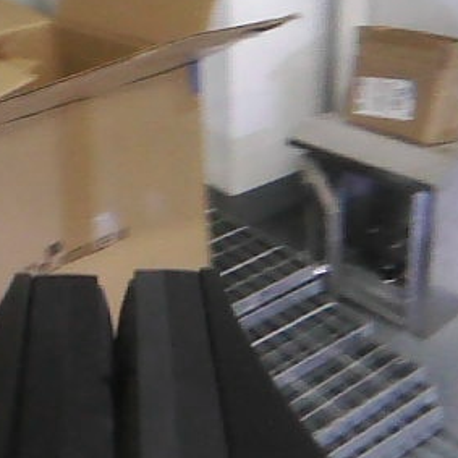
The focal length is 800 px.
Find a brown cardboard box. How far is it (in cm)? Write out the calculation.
Pixel: (411, 80)
Endpoints: (402, 137), (420, 33)
Apparent size = √((420 - 402)² + (137 - 33)²) = 106 px
Physical size ≈ 20.5 cm
Depth = focal length · physical size / apparent size = 800 · 20.5 / 106 = 154.7 cm
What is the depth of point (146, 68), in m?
1.043
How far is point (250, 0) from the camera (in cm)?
182.1
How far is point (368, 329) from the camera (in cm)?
137.2
